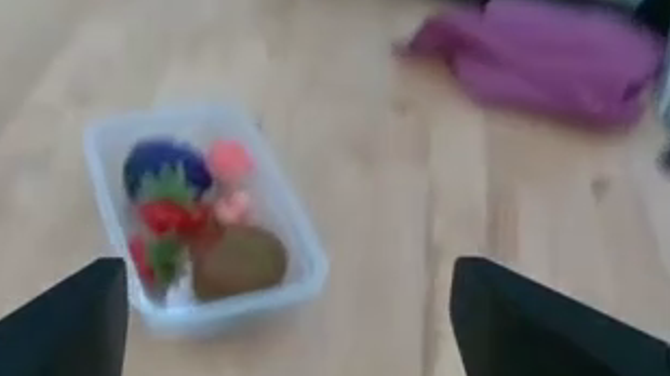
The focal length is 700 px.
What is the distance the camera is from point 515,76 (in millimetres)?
675

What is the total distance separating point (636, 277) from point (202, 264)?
0.33 metres

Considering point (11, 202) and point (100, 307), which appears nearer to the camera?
point (100, 307)

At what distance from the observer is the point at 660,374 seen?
0.07m

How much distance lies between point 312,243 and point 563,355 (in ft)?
1.16

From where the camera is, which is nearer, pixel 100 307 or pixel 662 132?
pixel 100 307

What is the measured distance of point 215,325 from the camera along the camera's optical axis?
408 mm

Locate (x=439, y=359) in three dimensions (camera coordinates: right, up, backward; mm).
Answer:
(64, -109, -461)

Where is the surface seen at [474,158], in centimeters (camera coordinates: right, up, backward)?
(11.4, 2.5, -61.0)

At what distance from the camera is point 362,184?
0.56 metres

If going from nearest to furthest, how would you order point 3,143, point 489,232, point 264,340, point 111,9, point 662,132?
point 264,340 → point 3,143 → point 489,232 → point 111,9 → point 662,132

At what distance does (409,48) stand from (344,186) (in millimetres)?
215

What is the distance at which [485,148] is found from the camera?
62.3cm

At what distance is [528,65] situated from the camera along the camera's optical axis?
2.215 ft

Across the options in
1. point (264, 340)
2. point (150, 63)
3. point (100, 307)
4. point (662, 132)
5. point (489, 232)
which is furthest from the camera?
point (662, 132)

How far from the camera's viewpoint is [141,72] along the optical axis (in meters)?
0.58

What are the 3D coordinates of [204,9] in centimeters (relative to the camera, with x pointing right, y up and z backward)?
(-12.9, 17.5, -67.2)

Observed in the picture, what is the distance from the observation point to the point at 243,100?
592 mm

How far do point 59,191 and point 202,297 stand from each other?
5.76 inches

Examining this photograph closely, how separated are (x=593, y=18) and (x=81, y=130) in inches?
20.48

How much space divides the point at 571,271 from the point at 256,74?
0.991 ft

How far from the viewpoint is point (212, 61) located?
0.62 meters

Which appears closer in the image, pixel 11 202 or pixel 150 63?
pixel 11 202
